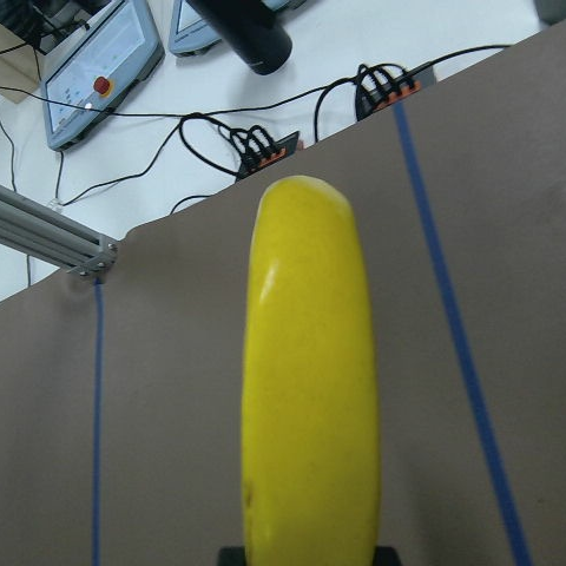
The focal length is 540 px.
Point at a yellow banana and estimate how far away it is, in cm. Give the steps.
Pixel: (310, 442)
Endpoints: (244, 370), (374, 370)
Size in pixels = 374 - 244 = 130 px
True size ~ 3.2 cm
Depth = focal length * true size / size in pixels = 540 * 3.2 / 130 = 13.3 cm
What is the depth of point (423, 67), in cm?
58.6
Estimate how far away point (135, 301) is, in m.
0.651
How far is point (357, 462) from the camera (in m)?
0.122
